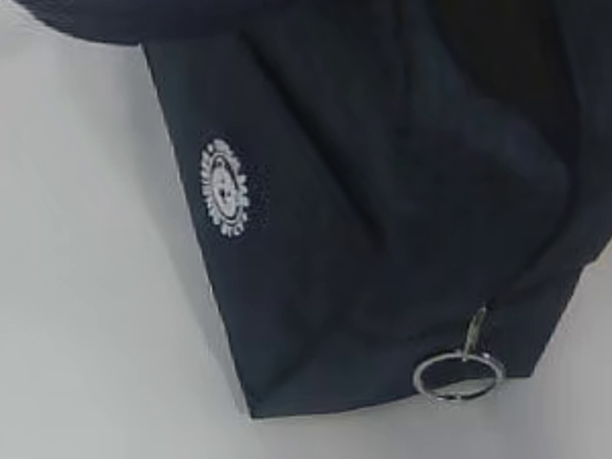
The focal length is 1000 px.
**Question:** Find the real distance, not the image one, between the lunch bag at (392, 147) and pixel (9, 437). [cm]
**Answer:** 17.5 cm

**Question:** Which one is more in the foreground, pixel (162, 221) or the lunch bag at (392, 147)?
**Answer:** the lunch bag at (392, 147)

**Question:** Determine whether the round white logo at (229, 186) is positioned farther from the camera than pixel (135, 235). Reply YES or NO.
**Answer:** NO

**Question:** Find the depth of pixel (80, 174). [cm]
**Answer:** 38.5 cm

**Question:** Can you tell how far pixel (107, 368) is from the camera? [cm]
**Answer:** 35.0 cm

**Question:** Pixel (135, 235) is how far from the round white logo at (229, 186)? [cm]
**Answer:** 7.2 cm

